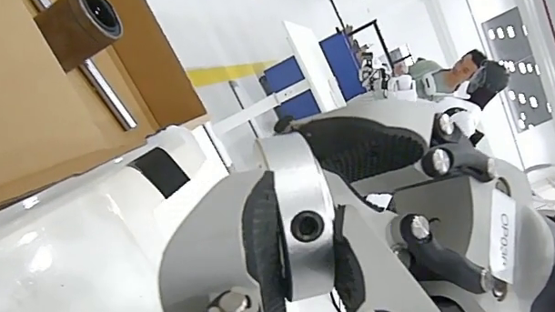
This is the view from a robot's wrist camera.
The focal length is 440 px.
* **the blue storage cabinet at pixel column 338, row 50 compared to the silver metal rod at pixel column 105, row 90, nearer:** the silver metal rod
